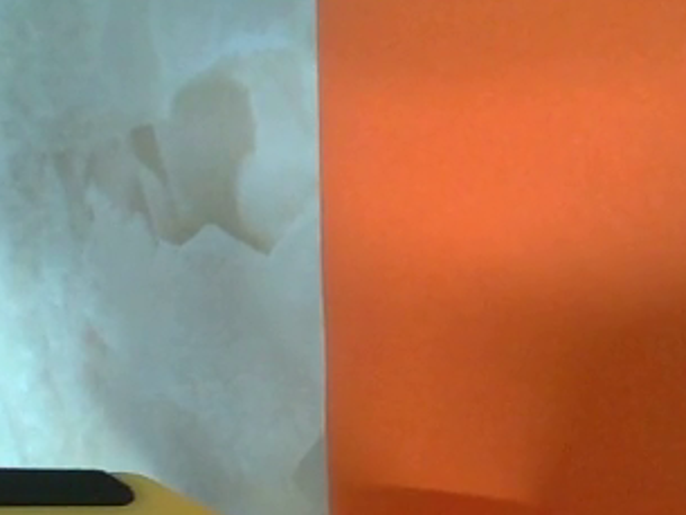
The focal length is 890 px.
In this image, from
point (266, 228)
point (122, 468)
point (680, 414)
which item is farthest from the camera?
point (122, 468)

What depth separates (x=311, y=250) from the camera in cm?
12.7

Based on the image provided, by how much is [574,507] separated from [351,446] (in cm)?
3.9

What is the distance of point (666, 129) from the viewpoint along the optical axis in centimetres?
8.2

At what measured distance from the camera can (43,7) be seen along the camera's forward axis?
19.3cm

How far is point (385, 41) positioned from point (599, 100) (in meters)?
0.033

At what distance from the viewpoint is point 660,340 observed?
8.3 centimetres

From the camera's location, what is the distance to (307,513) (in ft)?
0.435

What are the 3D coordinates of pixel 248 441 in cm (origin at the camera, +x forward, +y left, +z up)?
(14.4, 1.5, -3.0)

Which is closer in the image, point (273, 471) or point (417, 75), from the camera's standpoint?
point (417, 75)

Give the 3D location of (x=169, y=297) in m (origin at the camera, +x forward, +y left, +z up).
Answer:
(0.161, 0.030, -0.008)

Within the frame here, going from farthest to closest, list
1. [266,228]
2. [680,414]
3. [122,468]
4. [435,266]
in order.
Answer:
1. [122,468]
2. [266,228]
3. [435,266]
4. [680,414]

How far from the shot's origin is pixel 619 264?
86mm

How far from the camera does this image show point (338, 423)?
125 mm

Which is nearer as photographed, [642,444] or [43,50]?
[642,444]

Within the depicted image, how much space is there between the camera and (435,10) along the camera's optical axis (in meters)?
0.105

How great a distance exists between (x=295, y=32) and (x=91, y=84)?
0.067 metres

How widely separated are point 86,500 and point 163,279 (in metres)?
0.054

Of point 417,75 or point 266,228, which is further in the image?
point 266,228

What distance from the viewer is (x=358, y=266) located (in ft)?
0.390

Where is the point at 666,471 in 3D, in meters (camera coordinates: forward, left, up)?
(0.083, -0.032, -0.021)

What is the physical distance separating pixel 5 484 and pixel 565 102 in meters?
0.083

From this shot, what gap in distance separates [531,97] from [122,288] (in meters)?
0.105
